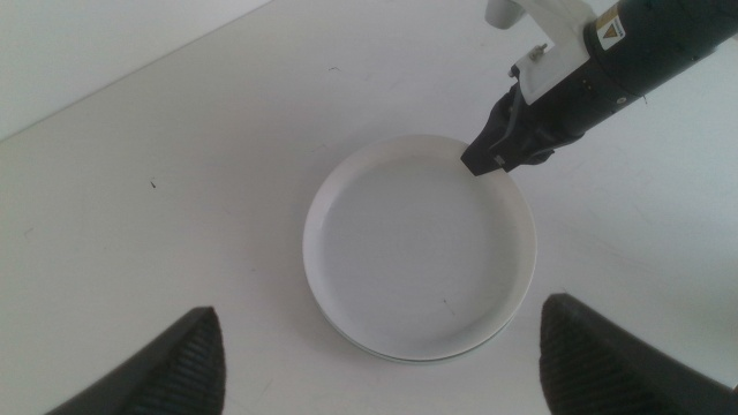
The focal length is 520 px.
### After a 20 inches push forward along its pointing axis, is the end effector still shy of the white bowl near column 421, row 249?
no

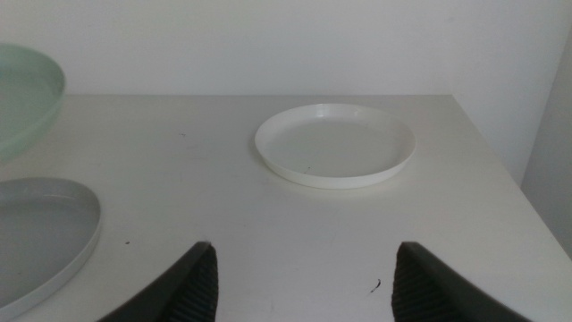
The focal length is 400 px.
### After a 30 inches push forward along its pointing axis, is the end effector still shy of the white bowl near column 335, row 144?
no

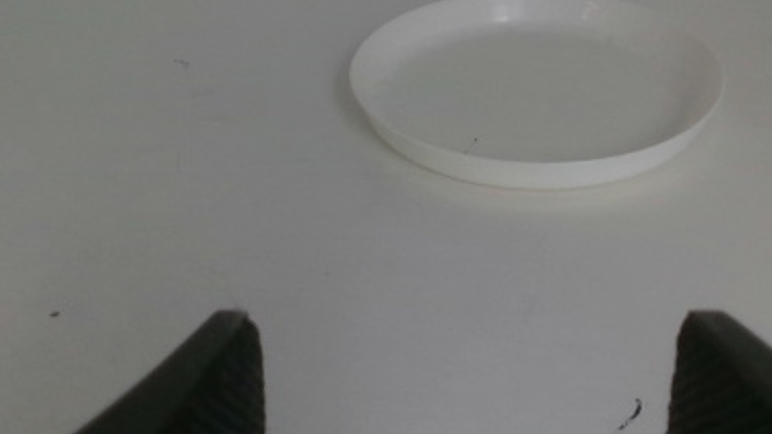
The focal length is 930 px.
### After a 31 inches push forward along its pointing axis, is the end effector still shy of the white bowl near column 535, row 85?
no

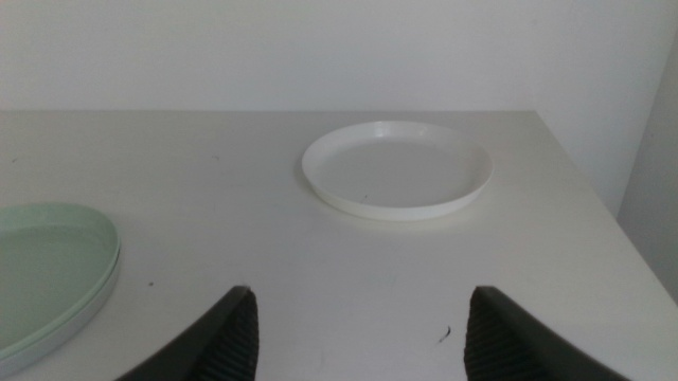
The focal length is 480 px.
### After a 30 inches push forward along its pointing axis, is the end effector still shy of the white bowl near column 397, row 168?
no

